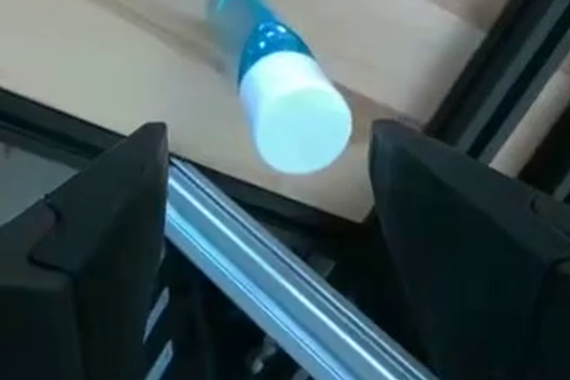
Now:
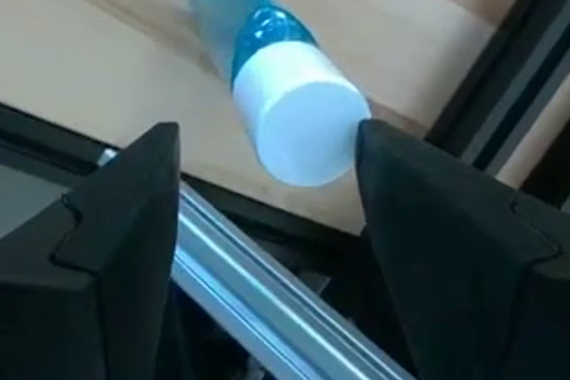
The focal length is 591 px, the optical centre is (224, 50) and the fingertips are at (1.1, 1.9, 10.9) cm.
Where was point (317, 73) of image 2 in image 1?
[308, 80]
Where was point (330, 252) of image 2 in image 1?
[333, 236]
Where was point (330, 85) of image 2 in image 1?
[319, 92]
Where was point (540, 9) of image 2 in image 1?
[526, 15]
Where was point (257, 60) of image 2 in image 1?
[258, 68]
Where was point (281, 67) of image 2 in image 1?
[277, 75]
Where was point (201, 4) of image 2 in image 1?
[215, 15]
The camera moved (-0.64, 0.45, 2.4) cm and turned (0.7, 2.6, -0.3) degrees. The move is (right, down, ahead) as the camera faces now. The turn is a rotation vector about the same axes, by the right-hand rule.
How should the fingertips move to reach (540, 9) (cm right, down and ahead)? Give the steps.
Same point in image 1: (526, 15)
Lens distortion: small
Without the rotation = (526, 15) rotated by (-0.7, -2.6, 0.3) degrees = (493, 24)
Parallax in x = 493 - 540 = -47 px
Pixels from centre = 493 - 224 = 269 px
Depth = (focal length * move right - pixels from centre * move ahead) / parallax = (591 * (-0.64) - 269 * 2.4) / (-47) = (-378.24 - 645.6) / (-47) = -1023.84 / (-47) = 21.8 cm
Right of the camera = (x - centre x) * depth / focal length = (540 - 224) * 21.8 / 591 = 11.7 cm
Down from the camera = (y - centre y) * depth / focal length = (9 - 50) * 21.8 / 591 = -1.5 cm
Offset = (right, down, depth) - fingertips = (11.7, -1.5, 21.8) - (1.1, 1.9, 10.9) = (10.6, -3.4, 10.9) cm
Between the fingers? no
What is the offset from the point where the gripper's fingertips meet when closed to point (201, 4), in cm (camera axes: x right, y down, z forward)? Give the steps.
Same point in image 1: (215, 15)
Lens distortion: small
Without the rotation = (215, 15) rotated by (-0.7, -2.6, 0.3) degrees = (188, 22)
Parallax in y = 22 - 4 = 18 px
Pixels from centre = 22 - 50 = -28 px
Depth = (focal length * move down - pixels from centre * move ahead) / parallax = (591 * 0.45 - (-28) * 2.4) / 18 = (265.95 - (-67.2)) / 18 = 333.15 / 18 = 18.5 cm
Right of the camera = (x - centre x) * depth / focal length = (201 - 224) * 18.5 / 591 = -0.7 cm
Down from the camera = (y - centre y) * depth / focal length = (4 - 50) * 18.5 / 591 = -1.4 cm
Offset = (right, down, depth) - fingertips = (-0.7, -1.4, 18.5) - (1.1, 1.9, 10.9) = (-1.8, -3.3, 7.6) cm
Between the fingers? no
